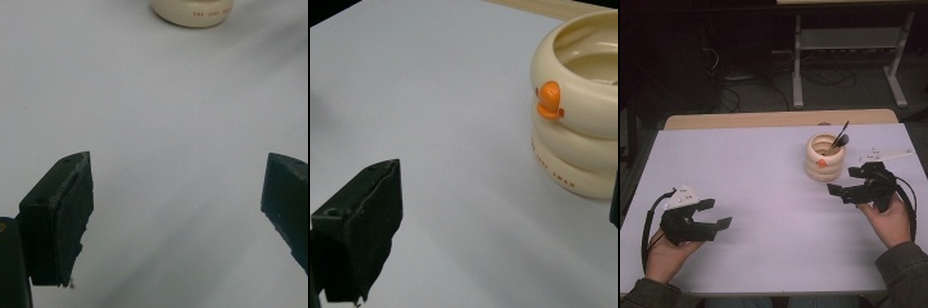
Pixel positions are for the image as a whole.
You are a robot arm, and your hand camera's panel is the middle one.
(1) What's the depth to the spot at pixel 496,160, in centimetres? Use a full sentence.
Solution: The spot at pixel 496,160 lies at roughly 24.3 centimetres from the camera.
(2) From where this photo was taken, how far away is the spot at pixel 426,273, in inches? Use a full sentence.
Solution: Measured from the camera, the spot at pixel 426,273 is 7.7 inches away.
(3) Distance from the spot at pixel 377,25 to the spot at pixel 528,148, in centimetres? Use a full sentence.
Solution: The actual distance between the spot at pixel 528,148 and the spot at pixel 377,25 is close to 36.1 centimetres.
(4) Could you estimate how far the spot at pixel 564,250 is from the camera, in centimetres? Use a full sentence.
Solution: From the lens, the spot at pixel 564,250 is about 18.4 centimetres away.
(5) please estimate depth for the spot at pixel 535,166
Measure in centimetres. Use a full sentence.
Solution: Looking through the camera, the spot at pixel 535,166 is about 23.1 centimetres away.
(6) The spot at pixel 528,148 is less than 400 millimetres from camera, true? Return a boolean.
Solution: True
